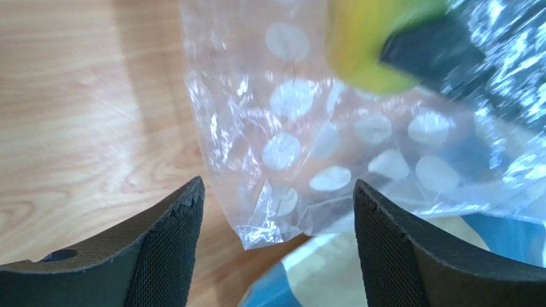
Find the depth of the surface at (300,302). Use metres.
about 0.277 m
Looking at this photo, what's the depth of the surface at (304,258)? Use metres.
about 0.293 m
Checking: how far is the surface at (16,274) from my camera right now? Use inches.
about 1.8 in
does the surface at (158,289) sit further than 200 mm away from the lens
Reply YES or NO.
NO
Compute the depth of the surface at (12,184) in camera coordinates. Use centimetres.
about 19.7 cm
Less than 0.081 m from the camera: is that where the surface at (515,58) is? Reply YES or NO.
NO
